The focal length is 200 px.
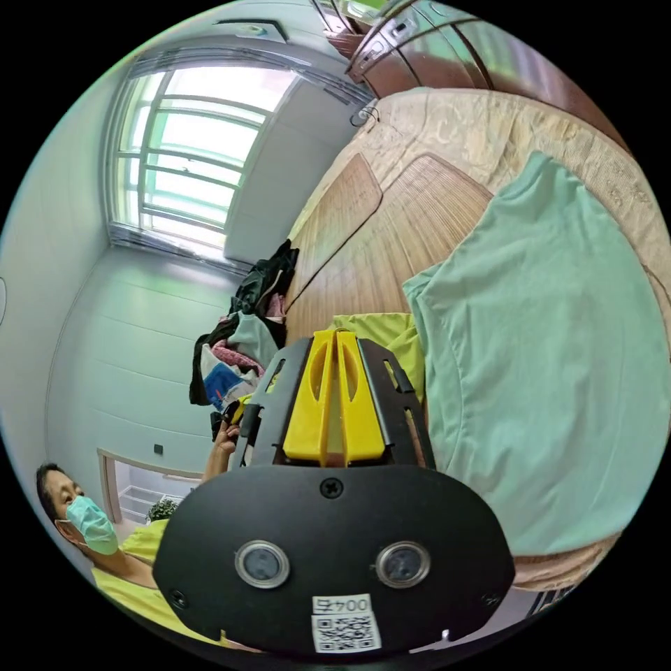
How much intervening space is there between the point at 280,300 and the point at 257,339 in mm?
273

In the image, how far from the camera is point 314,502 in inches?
1.64

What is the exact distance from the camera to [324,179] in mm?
1152

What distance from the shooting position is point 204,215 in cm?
208.7

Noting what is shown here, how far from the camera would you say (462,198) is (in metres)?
0.267

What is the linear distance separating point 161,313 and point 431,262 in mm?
3197

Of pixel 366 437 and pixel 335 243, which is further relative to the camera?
pixel 335 243

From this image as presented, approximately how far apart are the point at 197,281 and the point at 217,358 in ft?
8.146

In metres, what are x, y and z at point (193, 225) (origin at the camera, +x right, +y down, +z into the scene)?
(-2.030, -1.657, 2.106)

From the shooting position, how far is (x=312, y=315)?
72.0cm

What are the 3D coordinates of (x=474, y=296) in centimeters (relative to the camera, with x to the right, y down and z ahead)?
(19.3, -5.9, 22.5)

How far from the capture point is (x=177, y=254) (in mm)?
2336

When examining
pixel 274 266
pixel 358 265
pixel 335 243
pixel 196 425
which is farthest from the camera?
pixel 196 425

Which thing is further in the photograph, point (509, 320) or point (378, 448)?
point (509, 320)

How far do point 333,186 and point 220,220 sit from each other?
217.8 centimetres

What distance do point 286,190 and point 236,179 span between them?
2.200ft

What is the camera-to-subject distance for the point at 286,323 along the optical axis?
0.986m

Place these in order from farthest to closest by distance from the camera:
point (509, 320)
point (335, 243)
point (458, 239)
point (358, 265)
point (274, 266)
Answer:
point (274, 266)
point (335, 243)
point (358, 265)
point (458, 239)
point (509, 320)

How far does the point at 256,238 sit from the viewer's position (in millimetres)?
2356

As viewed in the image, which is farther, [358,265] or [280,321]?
[280,321]

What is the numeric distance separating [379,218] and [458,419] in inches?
21.13

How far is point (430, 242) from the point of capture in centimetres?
33.1

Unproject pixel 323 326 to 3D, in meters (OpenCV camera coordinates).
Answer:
(-0.032, -0.042, 0.618)
